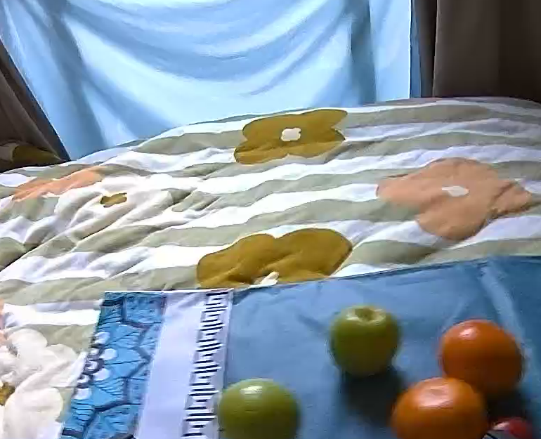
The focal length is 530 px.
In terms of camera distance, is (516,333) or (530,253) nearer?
(516,333)

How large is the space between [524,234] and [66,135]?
1456 mm

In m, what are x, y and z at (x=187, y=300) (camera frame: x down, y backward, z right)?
(0.074, -0.485, -0.078)

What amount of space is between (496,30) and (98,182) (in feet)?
3.844

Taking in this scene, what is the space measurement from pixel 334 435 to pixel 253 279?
0.507 meters

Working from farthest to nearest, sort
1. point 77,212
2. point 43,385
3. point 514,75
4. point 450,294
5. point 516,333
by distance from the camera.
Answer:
point 514,75 > point 77,212 > point 43,385 > point 450,294 > point 516,333

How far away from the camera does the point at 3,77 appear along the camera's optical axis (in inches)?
58.86

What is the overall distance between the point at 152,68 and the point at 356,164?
2.742ft

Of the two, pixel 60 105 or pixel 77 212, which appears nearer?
pixel 77 212

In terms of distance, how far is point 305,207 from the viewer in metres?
0.962

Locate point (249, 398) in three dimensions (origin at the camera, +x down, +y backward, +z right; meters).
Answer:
(0.109, -0.308, -0.014)

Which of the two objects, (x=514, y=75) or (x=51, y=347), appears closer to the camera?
(x=51, y=347)

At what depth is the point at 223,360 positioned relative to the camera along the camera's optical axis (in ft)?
1.342

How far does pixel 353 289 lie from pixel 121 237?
0.661 m

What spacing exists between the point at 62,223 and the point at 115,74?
710mm

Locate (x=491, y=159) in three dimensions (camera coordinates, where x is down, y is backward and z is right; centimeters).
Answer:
(-14.2, -104.7, 46.4)

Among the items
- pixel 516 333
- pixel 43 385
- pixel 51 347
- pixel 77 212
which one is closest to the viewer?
pixel 516 333

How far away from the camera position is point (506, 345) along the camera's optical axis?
314 mm

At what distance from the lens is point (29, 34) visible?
59.86 inches

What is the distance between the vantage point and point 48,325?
0.819 metres

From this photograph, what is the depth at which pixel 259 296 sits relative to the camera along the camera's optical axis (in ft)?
1.553

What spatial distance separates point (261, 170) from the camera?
1160mm

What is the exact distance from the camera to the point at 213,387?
0.383 meters
